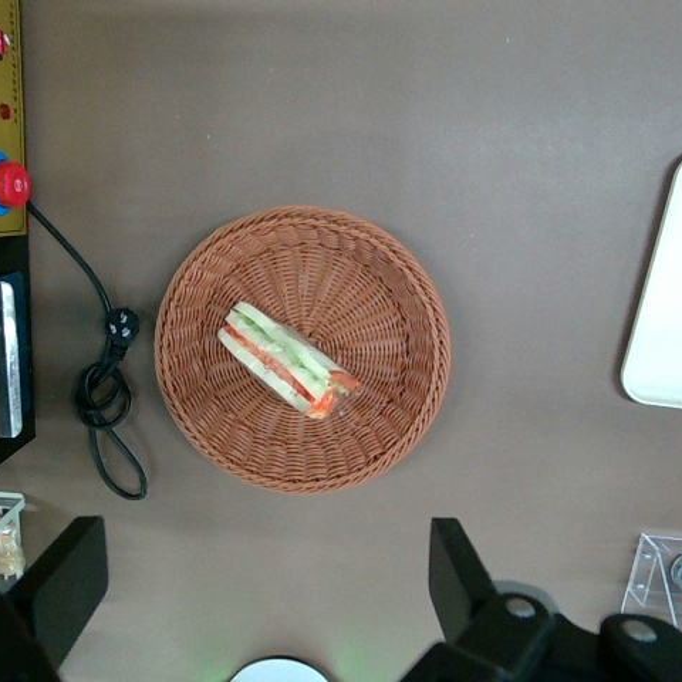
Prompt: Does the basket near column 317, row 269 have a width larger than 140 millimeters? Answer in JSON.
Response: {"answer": true}

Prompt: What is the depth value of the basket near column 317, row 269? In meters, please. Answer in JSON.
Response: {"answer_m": 0.563}

